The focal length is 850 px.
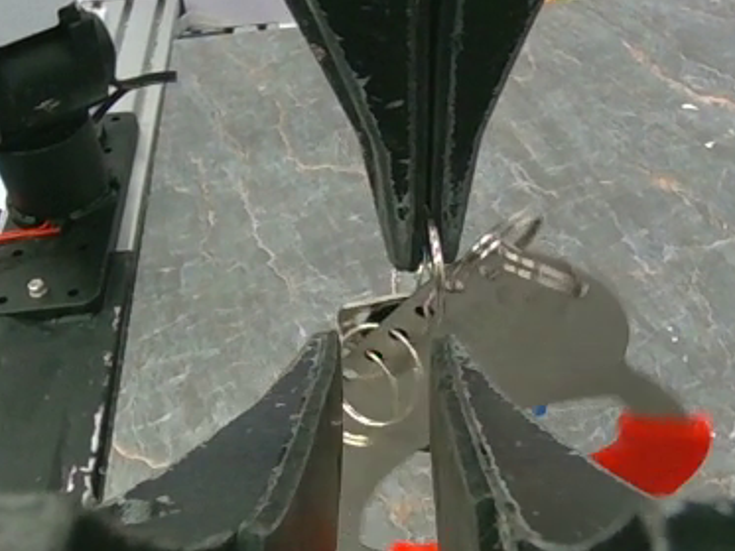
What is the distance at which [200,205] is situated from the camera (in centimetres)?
55.2

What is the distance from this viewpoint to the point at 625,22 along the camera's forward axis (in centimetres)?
69.1

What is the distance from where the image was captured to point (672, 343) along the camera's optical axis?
0.441m

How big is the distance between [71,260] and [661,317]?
33.8cm

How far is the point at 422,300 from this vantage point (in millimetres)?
168

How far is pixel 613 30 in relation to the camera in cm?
68.5

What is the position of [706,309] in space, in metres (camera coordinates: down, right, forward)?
(0.019, 0.184, 0.457)

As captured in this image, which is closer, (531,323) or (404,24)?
(404,24)

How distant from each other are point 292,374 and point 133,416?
1.094 ft

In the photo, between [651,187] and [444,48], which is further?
[651,187]

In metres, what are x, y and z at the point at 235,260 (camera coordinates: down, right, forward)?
(-0.009, -0.078, 0.512)

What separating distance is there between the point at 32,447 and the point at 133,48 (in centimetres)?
40.3

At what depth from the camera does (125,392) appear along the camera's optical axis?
444mm

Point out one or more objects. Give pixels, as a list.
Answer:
- rings (387, 368)

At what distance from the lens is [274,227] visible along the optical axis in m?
0.532

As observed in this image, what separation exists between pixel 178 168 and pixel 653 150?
12.68 inches

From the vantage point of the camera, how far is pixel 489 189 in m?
0.545
